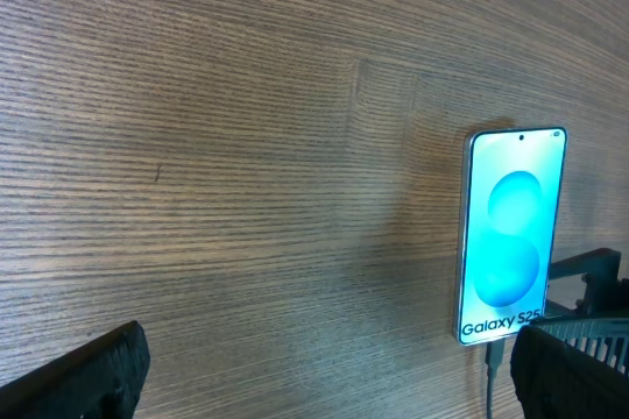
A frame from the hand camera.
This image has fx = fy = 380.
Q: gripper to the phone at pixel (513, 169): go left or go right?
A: Right
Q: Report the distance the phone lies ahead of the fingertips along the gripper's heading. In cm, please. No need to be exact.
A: 15 centimetres
